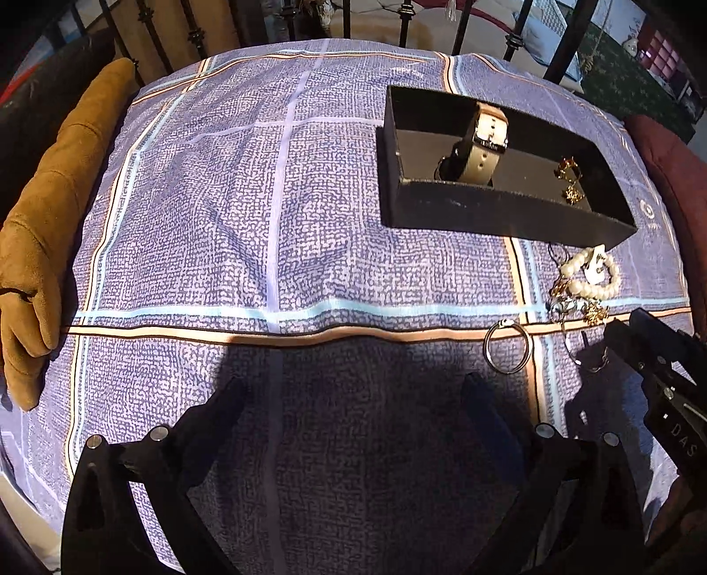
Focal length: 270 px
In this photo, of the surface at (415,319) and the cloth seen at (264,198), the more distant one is the cloth seen at (264,198).
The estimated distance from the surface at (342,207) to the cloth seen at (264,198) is 0.05 meters.
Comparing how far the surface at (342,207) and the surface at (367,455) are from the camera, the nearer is the surface at (367,455).
